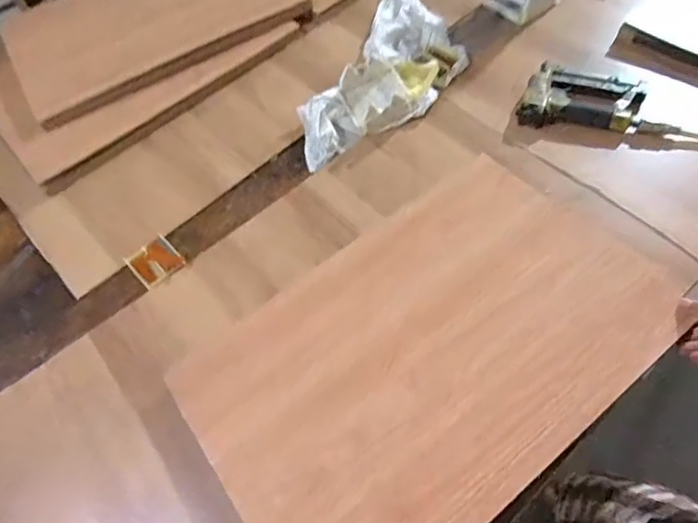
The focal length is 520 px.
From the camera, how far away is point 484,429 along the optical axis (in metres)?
0.58

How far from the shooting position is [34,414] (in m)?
0.69

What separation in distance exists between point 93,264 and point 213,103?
362mm

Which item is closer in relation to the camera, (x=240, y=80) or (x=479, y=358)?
(x=479, y=358)

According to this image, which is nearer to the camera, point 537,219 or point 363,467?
point 363,467

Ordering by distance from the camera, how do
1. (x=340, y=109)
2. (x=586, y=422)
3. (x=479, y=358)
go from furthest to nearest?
(x=340, y=109) > (x=479, y=358) > (x=586, y=422)

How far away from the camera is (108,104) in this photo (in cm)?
94.4

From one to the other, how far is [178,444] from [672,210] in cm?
73.1

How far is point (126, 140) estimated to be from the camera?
3.022 ft

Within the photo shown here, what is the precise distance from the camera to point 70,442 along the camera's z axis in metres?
0.66

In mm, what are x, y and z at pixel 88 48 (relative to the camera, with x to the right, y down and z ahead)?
(-578, -475, 1157)

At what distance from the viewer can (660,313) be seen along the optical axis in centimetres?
61.7

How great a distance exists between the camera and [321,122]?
0.86 meters

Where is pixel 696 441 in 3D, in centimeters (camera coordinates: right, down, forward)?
(88.9, 46.0, 130.9)

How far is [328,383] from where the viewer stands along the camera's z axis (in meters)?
0.62

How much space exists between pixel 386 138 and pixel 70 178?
0.54 metres

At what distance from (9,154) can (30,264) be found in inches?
8.89

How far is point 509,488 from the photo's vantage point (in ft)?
1.79

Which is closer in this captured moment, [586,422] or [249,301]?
[586,422]

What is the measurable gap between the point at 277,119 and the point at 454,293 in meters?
0.47

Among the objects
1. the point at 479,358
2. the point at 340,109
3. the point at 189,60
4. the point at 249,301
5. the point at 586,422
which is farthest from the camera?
the point at 189,60

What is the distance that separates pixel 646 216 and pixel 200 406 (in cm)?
65.3

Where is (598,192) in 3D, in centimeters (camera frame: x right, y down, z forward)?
(36.8, -10.2, 74.9)
